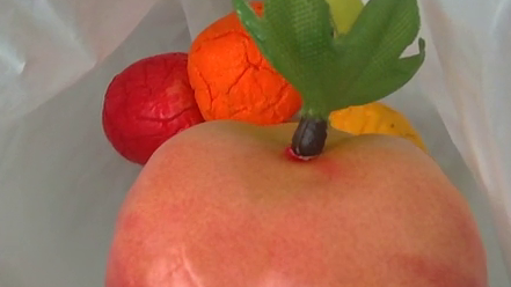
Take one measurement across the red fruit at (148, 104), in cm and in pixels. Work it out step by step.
True size ≈ 5.1 cm
Opposite edges: (106, 136), (186, 78)
Size in pixels = √((186 - 106)² + (136 - 78)²) = 99 px
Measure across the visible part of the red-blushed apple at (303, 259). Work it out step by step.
True size ≈ 5.6 cm
Opposite edges: (108, 259), (486, 259)
Size in pixels = 486 - 108 = 378 px
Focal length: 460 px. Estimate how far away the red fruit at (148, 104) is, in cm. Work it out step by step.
Distance from the camera = focal length × true size / size in pixels = 460 × 5.1 / 99 = 23.7 cm
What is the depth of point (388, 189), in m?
0.067
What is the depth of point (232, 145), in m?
0.075
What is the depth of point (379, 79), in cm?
7.5
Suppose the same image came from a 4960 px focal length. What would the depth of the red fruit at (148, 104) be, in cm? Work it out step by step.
Distance from the camera = focal length × true size / size in pixels = 4960 × 5.1 / 99 = 255.5 cm
